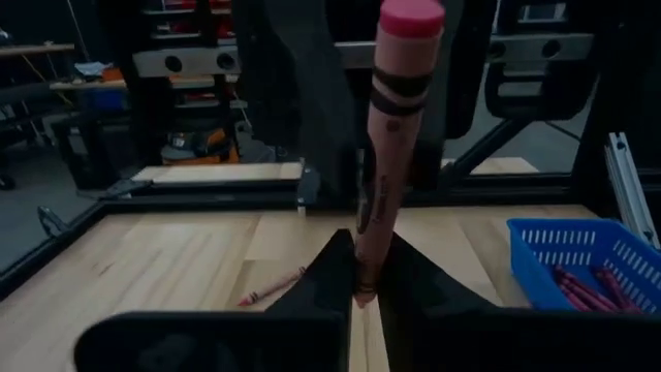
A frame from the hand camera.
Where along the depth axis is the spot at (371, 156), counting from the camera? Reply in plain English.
That's 6.2 cm.
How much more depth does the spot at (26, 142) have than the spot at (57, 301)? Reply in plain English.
310.4 cm.
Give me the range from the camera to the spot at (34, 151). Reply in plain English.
The spot at (34, 151) sits about 341.7 cm away.
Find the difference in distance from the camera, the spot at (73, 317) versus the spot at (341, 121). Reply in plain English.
It's 26.1 cm deeper.
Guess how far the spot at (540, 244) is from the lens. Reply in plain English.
About 35.7 cm.
